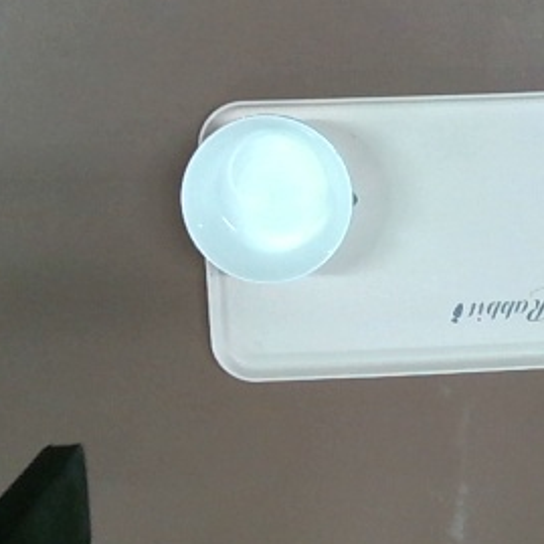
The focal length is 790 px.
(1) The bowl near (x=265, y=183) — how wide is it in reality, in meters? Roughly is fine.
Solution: 0.12 meters
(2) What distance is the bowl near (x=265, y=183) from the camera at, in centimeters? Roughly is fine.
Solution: 58 centimeters
